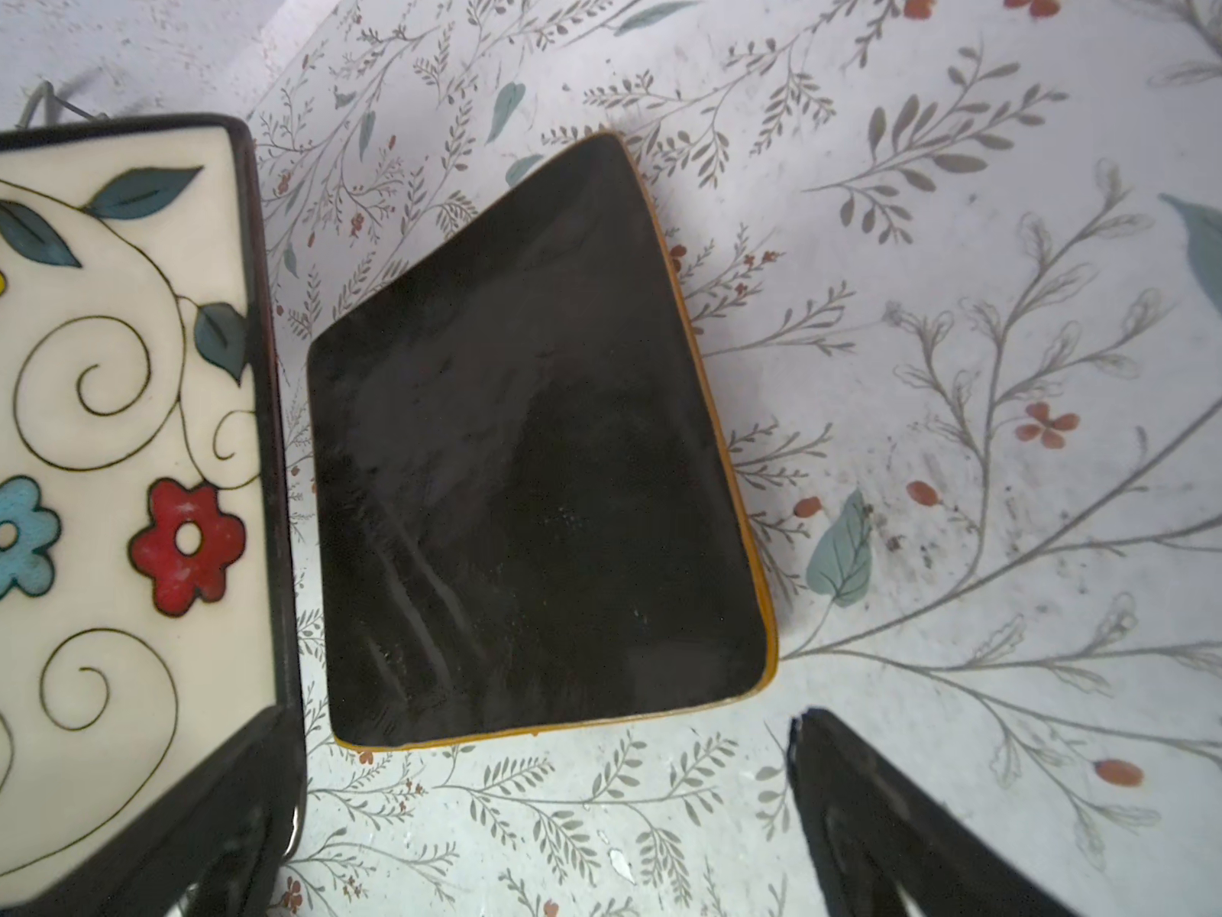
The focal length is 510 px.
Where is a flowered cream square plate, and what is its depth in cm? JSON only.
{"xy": [57, 613], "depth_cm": 15.2}
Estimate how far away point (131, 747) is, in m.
0.146
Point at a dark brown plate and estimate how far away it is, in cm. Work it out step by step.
Pixel: (546, 587)
Endpoints: (476, 218), (561, 724)
Size in pixels = sqrt((561 - 476)**2 + (724 - 218)**2) = 513 px
Real size ~ 20.5 cm
Distance = focal length * real size / size in pixels = 510 * 20.5 / 513 = 20.4 cm
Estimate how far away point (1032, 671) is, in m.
0.133
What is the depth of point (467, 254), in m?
0.240
